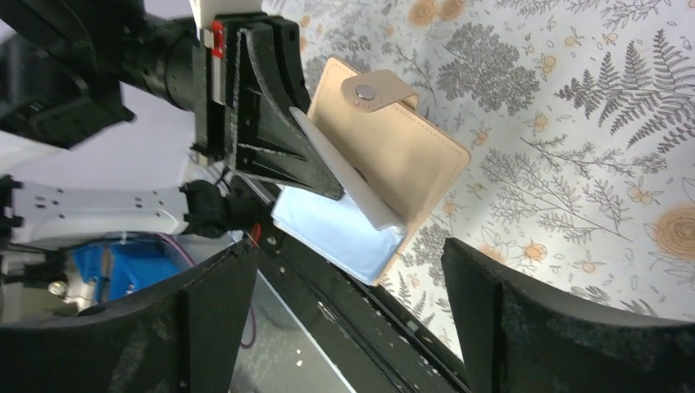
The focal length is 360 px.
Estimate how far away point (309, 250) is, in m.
0.572
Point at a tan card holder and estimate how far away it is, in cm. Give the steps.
Position in the image: (409, 160)
Edges: (343, 62), (434, 207)
Size in pixels = √((434 - 343)² + (207 - 62)²) = 171 px
Actual size ≈ 10.5 cm
Depth = focal length × actual size / size in pixels = 360 × 10.5 / 171 = 22.1 cm
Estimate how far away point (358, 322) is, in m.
0.503
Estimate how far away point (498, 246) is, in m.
0.383
